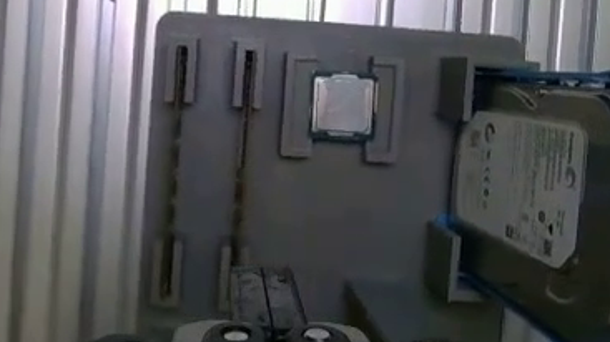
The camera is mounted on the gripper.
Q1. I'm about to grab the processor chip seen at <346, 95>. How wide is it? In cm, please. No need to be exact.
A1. 3 cm, roughly.

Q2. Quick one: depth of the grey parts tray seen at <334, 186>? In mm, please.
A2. Maybe 368 mm.

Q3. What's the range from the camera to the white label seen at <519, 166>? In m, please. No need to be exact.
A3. Estimated at 0.29 m.

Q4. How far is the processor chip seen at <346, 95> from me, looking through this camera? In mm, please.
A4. Its depth is about 356 mm.

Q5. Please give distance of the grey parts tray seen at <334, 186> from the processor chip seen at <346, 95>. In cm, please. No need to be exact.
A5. 5 cm or so.

